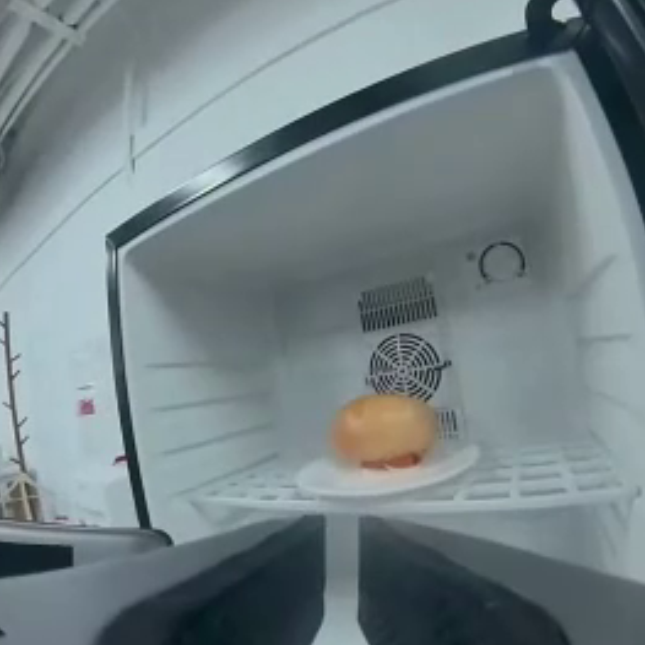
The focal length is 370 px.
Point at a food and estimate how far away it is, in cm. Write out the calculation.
Position in the image: (386, 432)
Edge pixels: (332, 432), (435, 432)
Apparent span = 435 − 332 = 103 px
Real span ≈ 8.4 cm
Depth = focal length × real span ÷ apparent span = 370 × 8.4 ÷ 103 = 30.2 cm
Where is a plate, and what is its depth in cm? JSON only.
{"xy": [324, 477], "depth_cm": 29.3}
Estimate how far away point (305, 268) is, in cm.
42.0
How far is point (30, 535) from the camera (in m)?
0.088
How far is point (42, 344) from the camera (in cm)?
169.3
